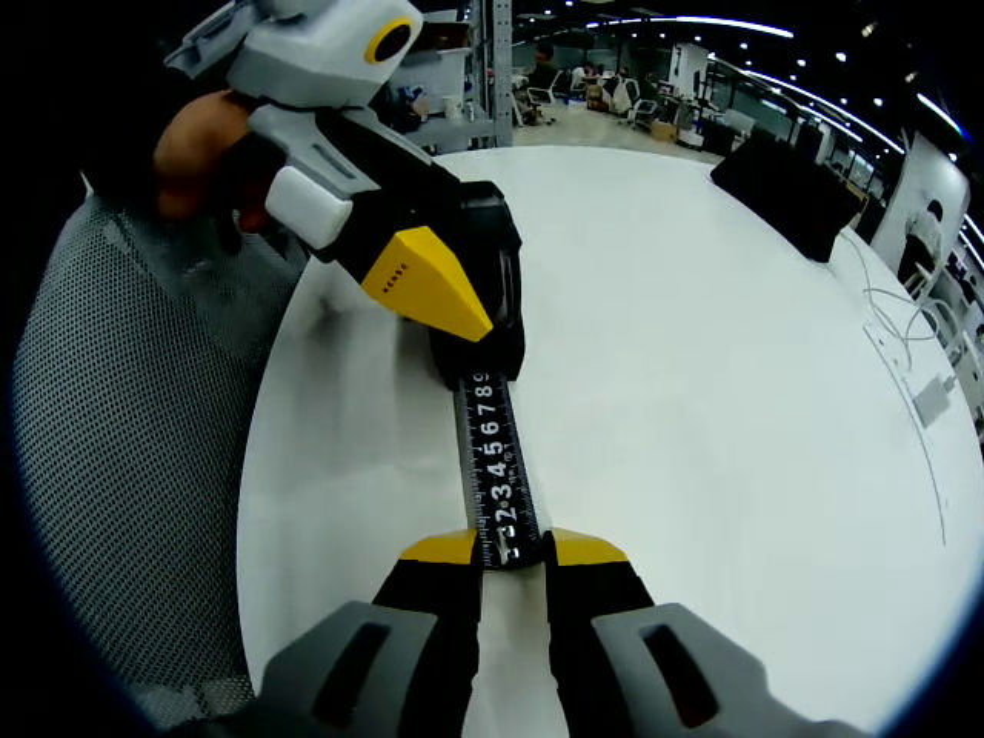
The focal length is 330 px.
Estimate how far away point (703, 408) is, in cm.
15.7
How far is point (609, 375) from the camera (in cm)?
17.1
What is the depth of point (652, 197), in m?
0.311
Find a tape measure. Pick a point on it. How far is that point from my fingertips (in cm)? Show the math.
Where the fingertips would meet: at (514, 527), depth ≈ 12.5 cm
Tape measure: at (503, 515), depth ≈ 11.6 cm
Forward = object depth - fingertip depth = 11.6 - 12.5 = -0.9 cm
Right of the fingertips ≈ -0.4 cm
Down from the fingertips ≈ -1.0 cm
Total distance = √(forward² + right² + down²) = √((-0.9)² + (-0.4)² + (-1.0)²) = 1.4 cm
